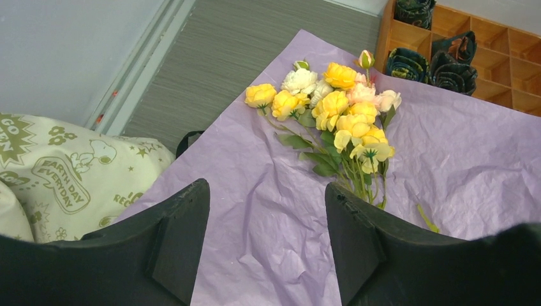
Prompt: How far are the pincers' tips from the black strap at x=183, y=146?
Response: 30.1 centimetres

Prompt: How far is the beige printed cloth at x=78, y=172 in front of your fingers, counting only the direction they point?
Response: 9.8 centimetres

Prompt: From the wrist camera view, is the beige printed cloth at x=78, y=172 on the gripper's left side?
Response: Yep

